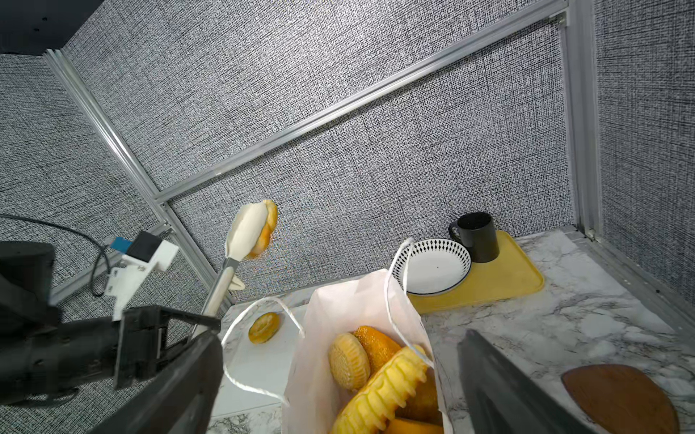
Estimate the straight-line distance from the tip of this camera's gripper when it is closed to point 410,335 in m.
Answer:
0.26

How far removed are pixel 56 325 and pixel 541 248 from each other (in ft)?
2.80

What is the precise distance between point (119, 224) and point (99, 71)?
441mm

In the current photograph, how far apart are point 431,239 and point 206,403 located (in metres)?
0.72

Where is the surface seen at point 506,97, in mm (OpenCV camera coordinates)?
(392, -248, 564)

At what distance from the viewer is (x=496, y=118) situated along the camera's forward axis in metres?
0.59

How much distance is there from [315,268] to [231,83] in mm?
608

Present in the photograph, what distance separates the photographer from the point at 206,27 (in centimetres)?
62.4

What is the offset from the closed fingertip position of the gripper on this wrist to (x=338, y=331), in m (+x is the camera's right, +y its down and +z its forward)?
(-0.001, 0.127, 0.290)

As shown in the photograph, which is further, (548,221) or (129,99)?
(129,99)

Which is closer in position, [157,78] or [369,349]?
[369,349]

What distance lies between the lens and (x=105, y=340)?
9.43 inches

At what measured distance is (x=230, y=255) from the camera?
1.275 feet

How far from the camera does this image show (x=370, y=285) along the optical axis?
35.2cm

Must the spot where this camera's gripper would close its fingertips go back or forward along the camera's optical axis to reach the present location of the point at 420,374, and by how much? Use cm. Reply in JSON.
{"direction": "forward", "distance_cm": 18.6}

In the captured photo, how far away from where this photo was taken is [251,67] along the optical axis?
0.64 m

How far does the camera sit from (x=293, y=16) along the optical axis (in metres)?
0.57

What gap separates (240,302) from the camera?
1.03 metres

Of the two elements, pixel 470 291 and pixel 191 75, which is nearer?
pixel 470 291

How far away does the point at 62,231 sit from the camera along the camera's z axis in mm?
655

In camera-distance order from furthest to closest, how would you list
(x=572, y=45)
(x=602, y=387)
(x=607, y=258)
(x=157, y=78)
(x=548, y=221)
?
(x=157, y=78) → (x=548, y=221) → (x=607, y=258) → (x=572, y=45) → (x=602, y=387)

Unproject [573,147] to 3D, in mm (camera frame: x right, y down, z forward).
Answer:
(558, -140, 575)

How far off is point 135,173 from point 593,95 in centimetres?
127.3

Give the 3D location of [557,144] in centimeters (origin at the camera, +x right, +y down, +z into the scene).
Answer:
(53.0, -15.0, 58.4)

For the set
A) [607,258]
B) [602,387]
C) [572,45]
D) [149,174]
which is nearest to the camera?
[602,387]

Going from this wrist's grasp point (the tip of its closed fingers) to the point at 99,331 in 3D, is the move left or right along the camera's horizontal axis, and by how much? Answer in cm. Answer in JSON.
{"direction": "left", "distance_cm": 23.8}

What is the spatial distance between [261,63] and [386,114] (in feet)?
1.14
